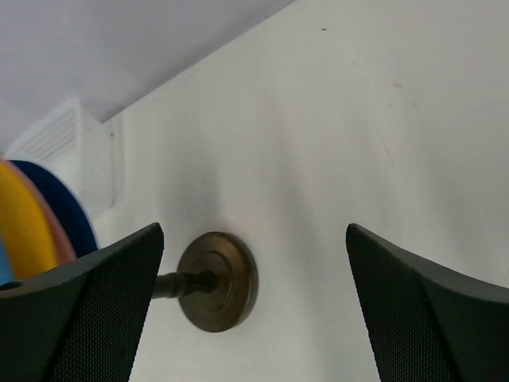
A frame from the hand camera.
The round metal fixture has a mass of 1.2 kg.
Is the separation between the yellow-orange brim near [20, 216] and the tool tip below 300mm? Yes.
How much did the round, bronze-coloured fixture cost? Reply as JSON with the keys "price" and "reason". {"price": null, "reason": "The price can't be told from the photo."}
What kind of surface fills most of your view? A plain, pale wall
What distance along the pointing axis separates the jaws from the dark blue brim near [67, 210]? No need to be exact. 50mm.
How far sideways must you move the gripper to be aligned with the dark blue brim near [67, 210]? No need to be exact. 136mm to the left.
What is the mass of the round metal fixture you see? The round metal fixture has a mass of 1.2 kg.
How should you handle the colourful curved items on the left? Grip one gently by its edge and move it slowly so you don't disturb the others.
